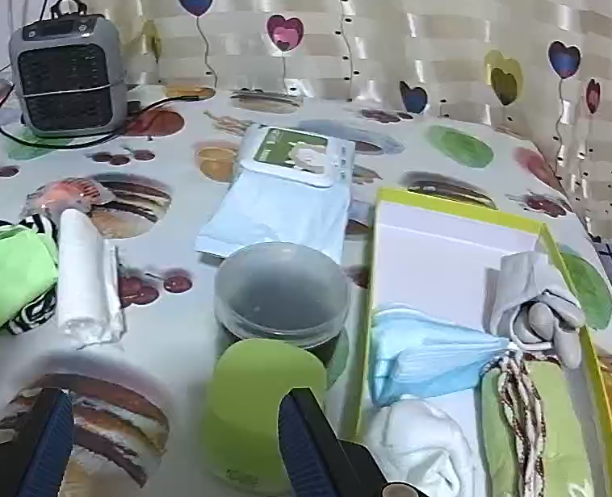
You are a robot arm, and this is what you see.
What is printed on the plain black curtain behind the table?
The curtain is pale, not black; it has heart-shaped balloons.
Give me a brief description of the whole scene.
A table with a food-patterned cover holds a packet of wipes, a clear round container, some cloths and a small grey heater-like device. On the right is an open box with a yellow-green edge holding a blue face mask and several fabric items. Two dark gripper fingers reach in from the bottom, and a curtain with heart balloons hangs behind.
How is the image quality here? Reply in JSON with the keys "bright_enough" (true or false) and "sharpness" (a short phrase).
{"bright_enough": true, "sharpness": "slightly soft but readable"}
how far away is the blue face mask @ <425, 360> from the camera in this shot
Roughly 0.254 metres
